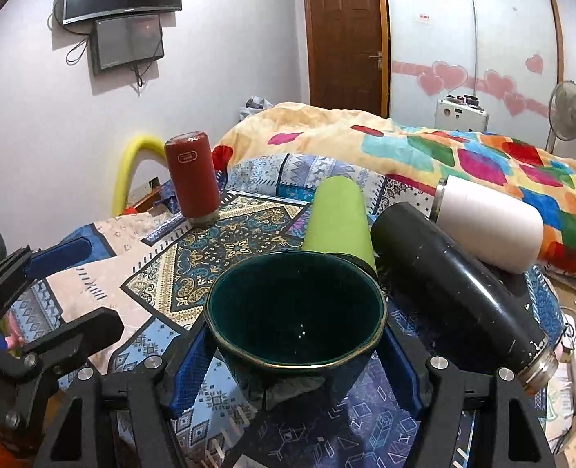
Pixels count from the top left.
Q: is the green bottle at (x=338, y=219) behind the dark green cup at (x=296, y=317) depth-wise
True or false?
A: True
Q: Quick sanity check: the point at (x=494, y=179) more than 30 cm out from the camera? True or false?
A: True
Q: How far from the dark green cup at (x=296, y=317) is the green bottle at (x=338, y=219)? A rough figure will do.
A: My estimate is 11 cm.
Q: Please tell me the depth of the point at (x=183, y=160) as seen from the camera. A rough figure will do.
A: 28 cm.
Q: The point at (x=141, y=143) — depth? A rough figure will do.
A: About 110 cm.
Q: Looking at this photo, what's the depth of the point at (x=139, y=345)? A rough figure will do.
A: Approximately 18 cm.
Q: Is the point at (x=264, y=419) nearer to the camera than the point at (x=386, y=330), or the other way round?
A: The point at (x=386, y=330) is in front.
